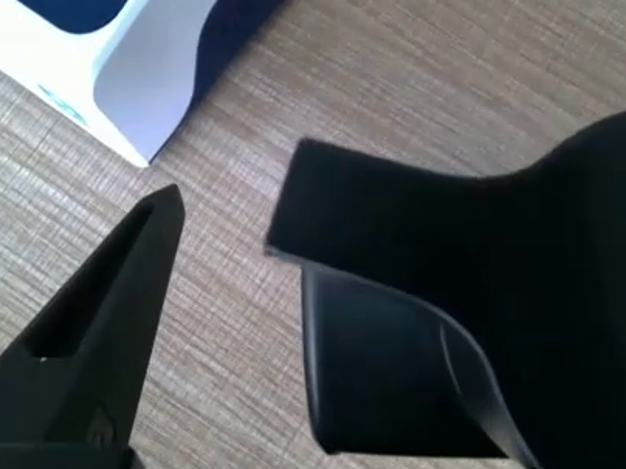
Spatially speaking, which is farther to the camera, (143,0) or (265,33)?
(265,33)

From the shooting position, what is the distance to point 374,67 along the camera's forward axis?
17.2 centimetres

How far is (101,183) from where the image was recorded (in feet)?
0.57

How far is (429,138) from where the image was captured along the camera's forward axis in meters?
0.17

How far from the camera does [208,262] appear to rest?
0.17 metres

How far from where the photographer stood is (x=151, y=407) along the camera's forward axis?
165 millimetres

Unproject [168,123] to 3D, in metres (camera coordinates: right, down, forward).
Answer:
(-0.046, -0.035, 0.160)

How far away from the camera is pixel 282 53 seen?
0.18 m

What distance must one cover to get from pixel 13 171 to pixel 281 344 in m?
0.11

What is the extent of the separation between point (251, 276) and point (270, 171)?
0.118 feet

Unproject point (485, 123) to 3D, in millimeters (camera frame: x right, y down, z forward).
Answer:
(58, -38, 166)

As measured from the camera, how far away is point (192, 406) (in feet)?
0.54

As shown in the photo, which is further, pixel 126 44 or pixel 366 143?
pixel 366 143

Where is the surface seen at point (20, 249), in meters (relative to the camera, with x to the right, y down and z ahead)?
(-0.099, 0.005, 0.174)

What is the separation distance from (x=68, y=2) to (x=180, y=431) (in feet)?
0.42

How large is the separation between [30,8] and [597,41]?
0.560 feet

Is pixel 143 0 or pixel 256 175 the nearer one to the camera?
pixel 143 0

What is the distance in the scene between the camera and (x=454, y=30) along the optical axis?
0.17 metres

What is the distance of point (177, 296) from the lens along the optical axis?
16.9cm

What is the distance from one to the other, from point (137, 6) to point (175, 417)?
12.2 cm
